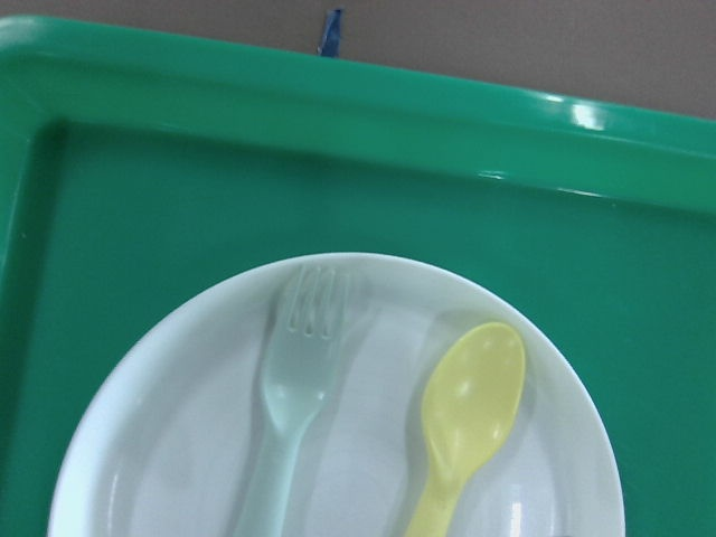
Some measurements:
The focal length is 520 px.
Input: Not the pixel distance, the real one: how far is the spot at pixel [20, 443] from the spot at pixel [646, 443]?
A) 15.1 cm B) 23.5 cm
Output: B
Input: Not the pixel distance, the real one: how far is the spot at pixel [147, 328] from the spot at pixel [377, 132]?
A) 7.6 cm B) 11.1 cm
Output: B
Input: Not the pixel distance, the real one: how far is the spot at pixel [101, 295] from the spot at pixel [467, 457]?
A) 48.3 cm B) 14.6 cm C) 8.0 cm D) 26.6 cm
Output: B
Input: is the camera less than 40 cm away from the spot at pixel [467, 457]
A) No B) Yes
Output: B
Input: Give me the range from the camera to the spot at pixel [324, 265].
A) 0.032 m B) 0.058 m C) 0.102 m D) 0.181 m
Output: D
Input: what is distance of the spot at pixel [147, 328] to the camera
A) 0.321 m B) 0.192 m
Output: B
